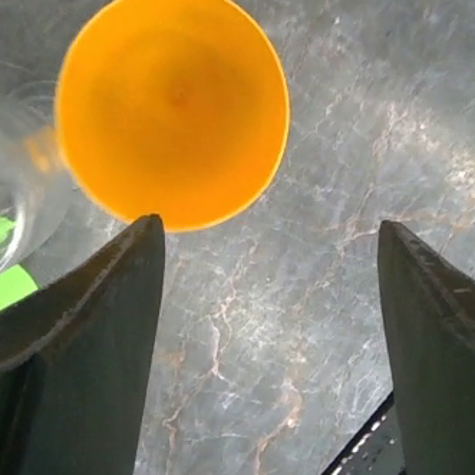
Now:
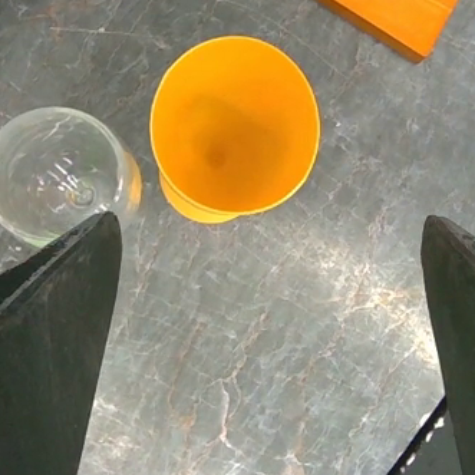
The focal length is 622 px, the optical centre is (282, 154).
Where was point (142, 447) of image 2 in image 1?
hidden
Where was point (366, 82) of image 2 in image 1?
out of view
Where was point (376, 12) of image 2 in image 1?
out of view
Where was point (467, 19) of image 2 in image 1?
out of view
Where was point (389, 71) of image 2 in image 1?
out of view
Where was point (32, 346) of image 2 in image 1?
on the gripper
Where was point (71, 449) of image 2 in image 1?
on the gripper
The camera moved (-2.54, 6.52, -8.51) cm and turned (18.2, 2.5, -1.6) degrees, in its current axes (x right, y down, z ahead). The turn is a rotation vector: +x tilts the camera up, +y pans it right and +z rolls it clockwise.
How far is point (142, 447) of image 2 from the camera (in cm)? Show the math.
Same point in image 1: hidden, so can't triangulate
Estimated depth ≈ 41.4 cm
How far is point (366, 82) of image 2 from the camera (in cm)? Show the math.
Same point in image 1: out of view, so can't triangulate
Estimated depth ≈ 48.5 cm
